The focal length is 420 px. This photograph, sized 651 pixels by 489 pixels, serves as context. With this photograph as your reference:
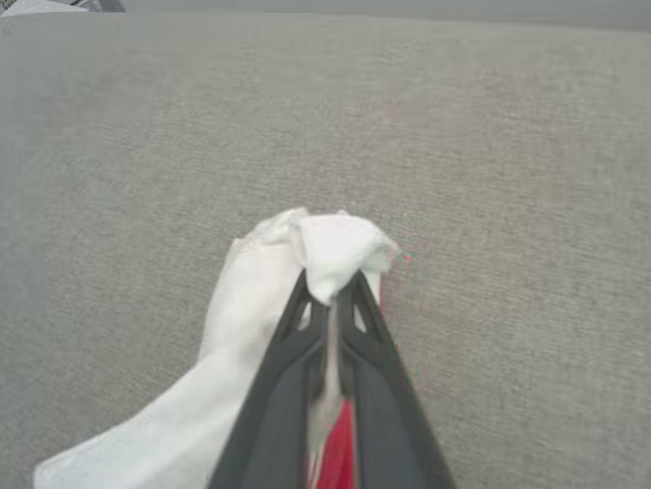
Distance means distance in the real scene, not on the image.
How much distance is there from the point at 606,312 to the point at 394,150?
5.00 inches

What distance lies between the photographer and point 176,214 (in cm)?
24.3

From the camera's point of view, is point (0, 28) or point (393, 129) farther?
point (0, 28)

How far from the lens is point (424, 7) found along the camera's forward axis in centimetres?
48.5

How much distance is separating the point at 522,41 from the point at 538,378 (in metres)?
0.21

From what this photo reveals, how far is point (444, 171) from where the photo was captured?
8.75 inches

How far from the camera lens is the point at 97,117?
0.992 feet

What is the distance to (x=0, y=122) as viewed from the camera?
0.33 meters

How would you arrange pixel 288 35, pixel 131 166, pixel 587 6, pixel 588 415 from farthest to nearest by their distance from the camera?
pixel 587 6, pixel 288 35, pixel 131 166, pixel 588 415

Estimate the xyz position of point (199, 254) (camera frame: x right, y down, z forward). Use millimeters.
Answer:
(-69, 5, 228)

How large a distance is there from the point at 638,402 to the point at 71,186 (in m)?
0.33

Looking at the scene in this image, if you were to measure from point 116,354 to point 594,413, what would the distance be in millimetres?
217

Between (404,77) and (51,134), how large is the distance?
25.9cm

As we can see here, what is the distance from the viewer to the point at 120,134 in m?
0.29

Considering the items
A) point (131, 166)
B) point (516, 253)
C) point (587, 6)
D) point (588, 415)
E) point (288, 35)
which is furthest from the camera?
point (587, 6)

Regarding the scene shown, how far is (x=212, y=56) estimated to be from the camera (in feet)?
1.02

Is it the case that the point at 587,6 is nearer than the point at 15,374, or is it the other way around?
the point at 15,374

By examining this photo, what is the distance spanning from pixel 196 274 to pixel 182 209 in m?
0.04

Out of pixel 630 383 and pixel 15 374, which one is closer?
pixel 630 383

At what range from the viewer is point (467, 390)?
17.4cm

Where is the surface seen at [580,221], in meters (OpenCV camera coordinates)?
(0.119, -0.011, 0.196)

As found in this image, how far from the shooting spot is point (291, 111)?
10.42 inches

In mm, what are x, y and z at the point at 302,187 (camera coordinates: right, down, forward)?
(-13, -32, 234)
